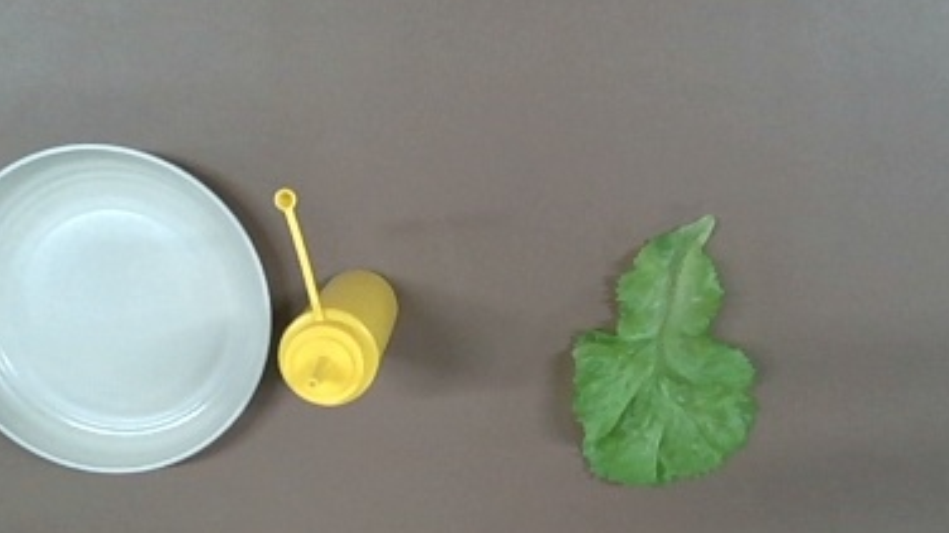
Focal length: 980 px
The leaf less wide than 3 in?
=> No
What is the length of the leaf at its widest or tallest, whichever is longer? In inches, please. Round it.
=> Approximately 5 in.
